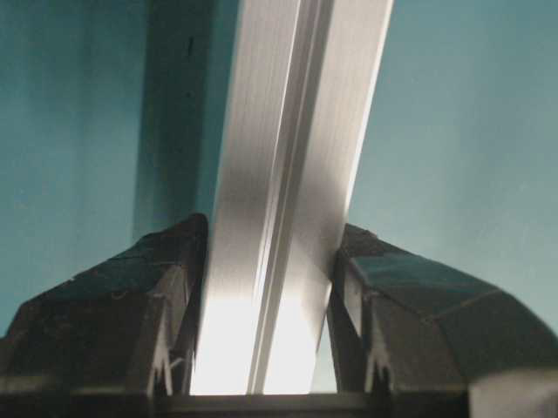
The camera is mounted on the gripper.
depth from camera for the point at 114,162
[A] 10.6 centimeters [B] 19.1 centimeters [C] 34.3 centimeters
B
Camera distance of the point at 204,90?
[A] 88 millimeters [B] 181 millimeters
B
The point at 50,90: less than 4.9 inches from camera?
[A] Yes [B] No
B
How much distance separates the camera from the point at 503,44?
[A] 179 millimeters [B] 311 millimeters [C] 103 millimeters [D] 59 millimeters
A
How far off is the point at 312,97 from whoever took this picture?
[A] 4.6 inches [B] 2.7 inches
A
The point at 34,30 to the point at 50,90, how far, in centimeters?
1.9 centimeters
